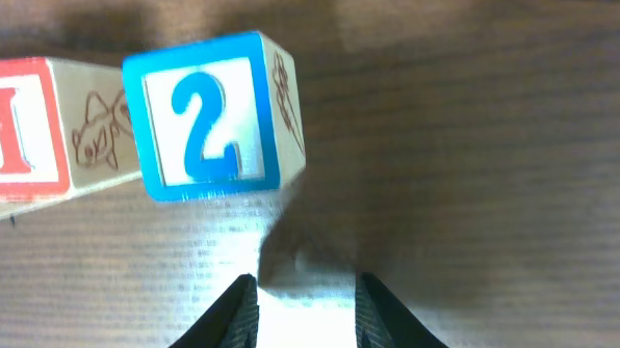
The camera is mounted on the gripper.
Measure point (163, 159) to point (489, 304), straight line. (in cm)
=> About 9.1 cm.
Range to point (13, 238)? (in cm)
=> About 11.4 cm.
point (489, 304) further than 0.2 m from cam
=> Nope.
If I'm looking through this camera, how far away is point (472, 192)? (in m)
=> About 0.088 m.
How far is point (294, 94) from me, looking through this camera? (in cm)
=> About 8.4 cm.
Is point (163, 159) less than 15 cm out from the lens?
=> Yep.
